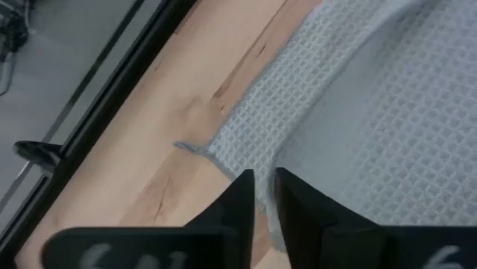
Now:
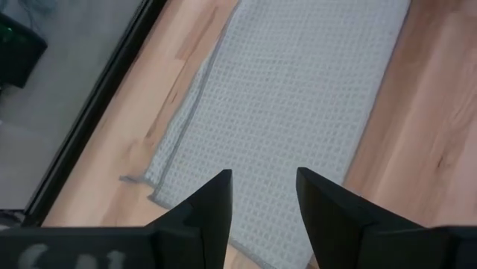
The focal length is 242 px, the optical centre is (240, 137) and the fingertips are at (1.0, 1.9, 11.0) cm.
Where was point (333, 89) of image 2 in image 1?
out of view
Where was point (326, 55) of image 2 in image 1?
out of view
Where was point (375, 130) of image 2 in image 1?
out of view
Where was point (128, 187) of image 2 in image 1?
[184, 155]
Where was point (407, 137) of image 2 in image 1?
out of view
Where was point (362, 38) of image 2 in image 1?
out of view
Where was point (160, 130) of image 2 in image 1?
[237, 91]
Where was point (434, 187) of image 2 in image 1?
out of view
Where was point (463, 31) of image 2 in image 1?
out of view
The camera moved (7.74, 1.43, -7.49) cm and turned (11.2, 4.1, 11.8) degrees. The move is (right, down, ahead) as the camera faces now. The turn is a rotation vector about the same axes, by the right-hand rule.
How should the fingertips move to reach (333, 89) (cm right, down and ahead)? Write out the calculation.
In image 1: out of view, so can't triangulate
Estimated depth ≈ 24.2 cm
Right of the camera = (x - centre x) × depth / focal length = (333 - 240) × 24.2 / 242 = 9.3 cm
Down from the camera = (y - centre y) × depth / focal length = (89 - 137) × 24.2 / 242 = -4.8 cm
Offset = (right, down, depth) - fingertips = (9.3, -4.8, 24.2) - (1.0, 1.9, 11.0) = (8.3, -6.7, 13.2) cm
Between the fingers? no
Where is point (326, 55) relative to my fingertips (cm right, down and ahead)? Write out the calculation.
In image 1: out of view, so can't triangulate
Estimated depth ≈ 25.5 cm
Right of the camera = (x - centre x) × depth / focal length = (326 - 240) × 25.5 / 242 = 9.1 cm
Down from the camera = (y - centre y) × depth / focal length = (55 - 137) × 25.5 / 242 = -8.6 cm
Offset = (right, down, depth) - fingertips = (9.1, -8.6, 25.5) - (1.0, 1.9, 11.0) = (8.1, -10.5, 14.5) cm
Between the fingers? no
